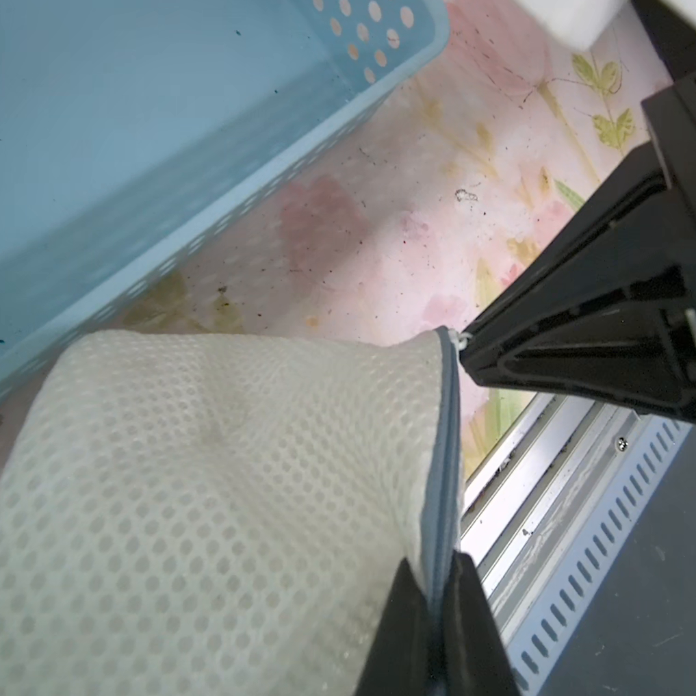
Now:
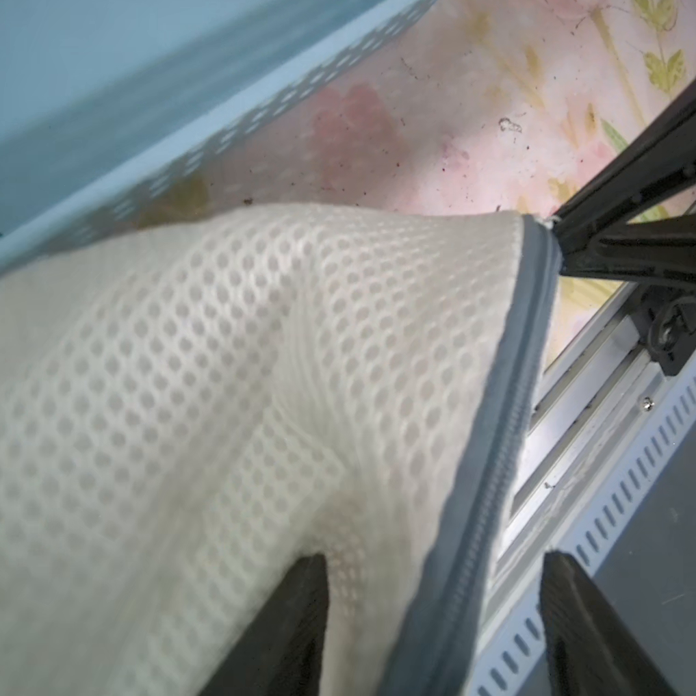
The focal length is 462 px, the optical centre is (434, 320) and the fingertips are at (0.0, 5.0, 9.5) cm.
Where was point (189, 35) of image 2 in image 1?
[166, 152]
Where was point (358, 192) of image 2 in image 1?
[324, 271]
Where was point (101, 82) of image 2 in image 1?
[90, 200]
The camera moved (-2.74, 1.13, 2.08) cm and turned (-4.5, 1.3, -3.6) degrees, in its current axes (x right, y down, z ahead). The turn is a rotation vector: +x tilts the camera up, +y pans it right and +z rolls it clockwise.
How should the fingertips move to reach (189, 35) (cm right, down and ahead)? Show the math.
Match in image 1: (166, 152)
Lens distortion: small, but non-square pixels can throw off triangulation
Depth by eye ≈ 20.2 cm
Right of the camera ≈ -10.7 cm
Down from the camera ≈ -11.7 cm
From the fingertips = (right, down, depth) - fingertips = (-10.7, -11.7, 20.2) - (0.0, 5.0, 9.5) = (-10.7, -16.7, 10.7) cm
Would closing now pinch that exact spot? no
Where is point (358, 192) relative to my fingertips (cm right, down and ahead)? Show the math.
Match in image 1: (324, 271)
Lens distortion: small
With the camera's turn undone = (324, 271) rotated by (4.5, -1.3, 3.6) degrees = (316, 226)
Parallax in x = 316 - 358 = -42 px
Pixels from centre = 316 - 434 = -118 px
Depth = (focal length * move right - pixels from centre * move ahead) / parallax = (462 * (-2.74) - (-118) * 2.08) / (-42) = (-1265.88 - (-245.44)) / (-42) = -1020.44 / (-42) = 24.3 cm
Right of the camera ≈ -4.0 cm
Down from the camera ≈ -6.3 cm
From the fingertips = (right, down, depth) - fingertips = (-4.0, -6.3, 24.3) - (0.0, 5.0, 9.5) = (-4.0, -11.3, 14.8) cm
Would closing now pinch that exact spot? no
